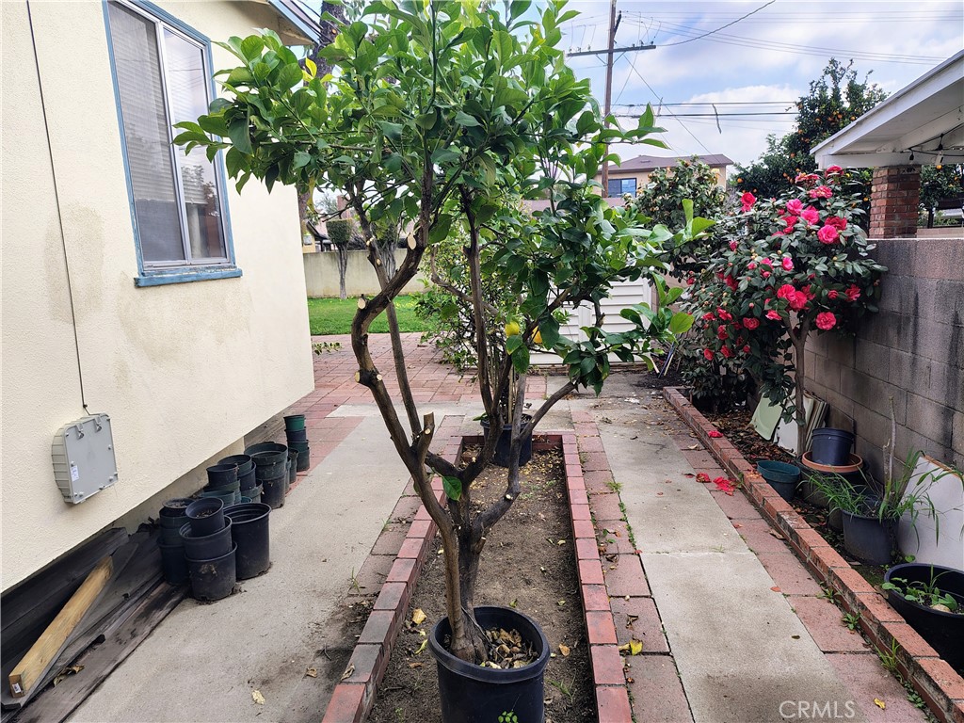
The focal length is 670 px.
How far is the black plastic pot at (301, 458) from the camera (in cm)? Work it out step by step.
Opposite edges: (298, 442), (304, 471)
Physical span ≈ 21.4 cm
Span in the image = √((304 - 298)² + (471 - 442)²) = 30 px
Distance = focal length × physical span / span in the image = 670 × 21.4 / 30 = 477.9 cm
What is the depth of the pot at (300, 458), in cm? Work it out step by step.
Opposite edges: (298, 442), (304, 471)
Physical span ≈ 21.3 cm
Span in the image = √((304 - 298)² + (471 - 442)²) = 30 px
Distance = focal length × physical span / span in the image = 670 × 21.3 / 30 = 475.7 cm
